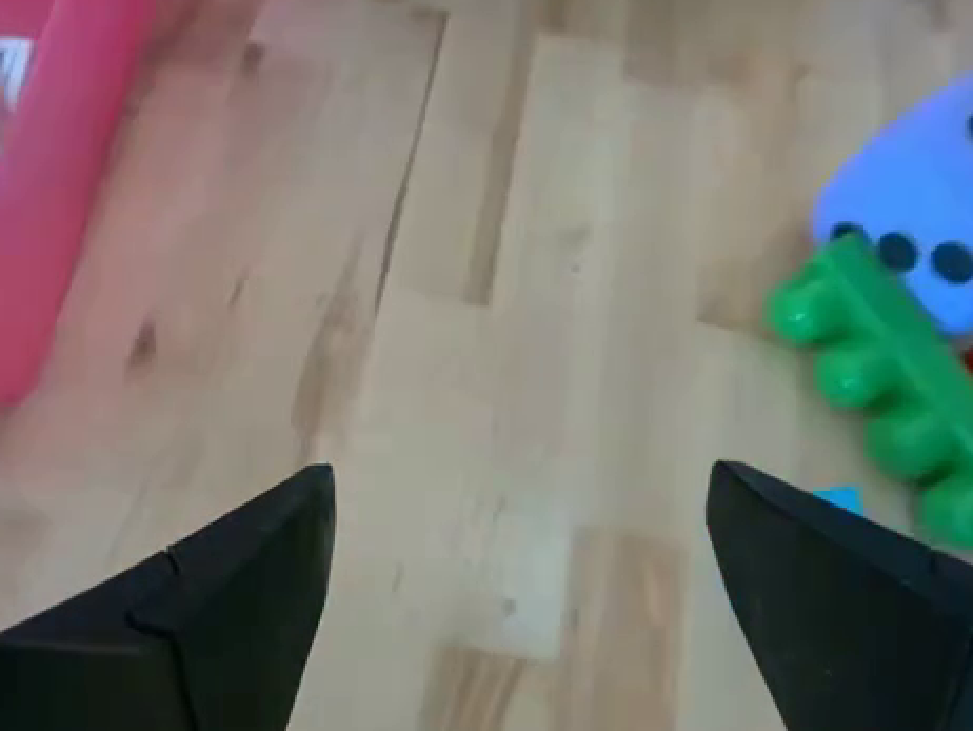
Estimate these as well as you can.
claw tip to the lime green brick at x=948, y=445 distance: 22 cm
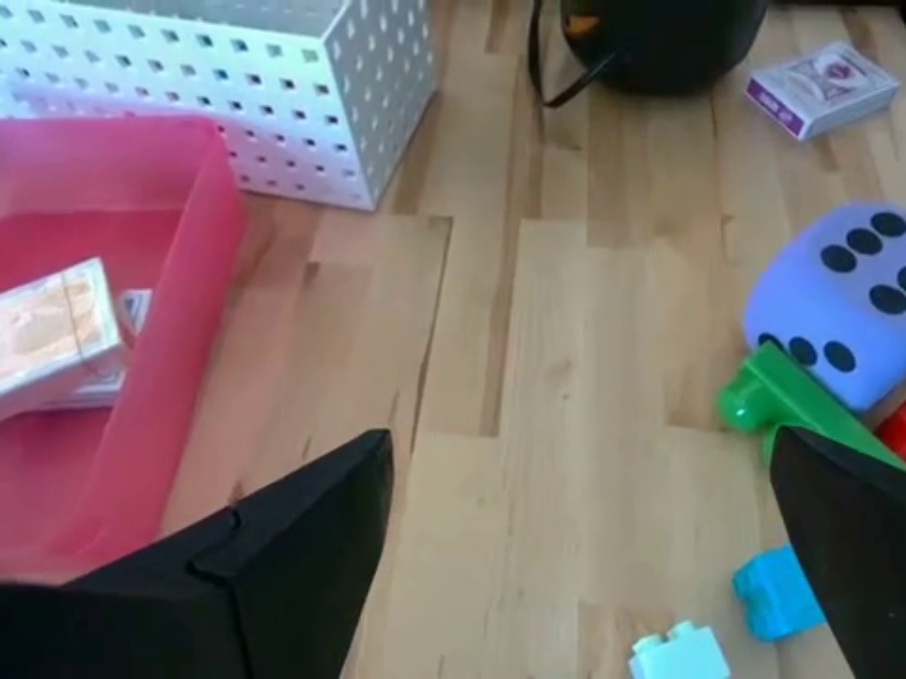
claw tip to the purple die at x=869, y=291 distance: 22 cm
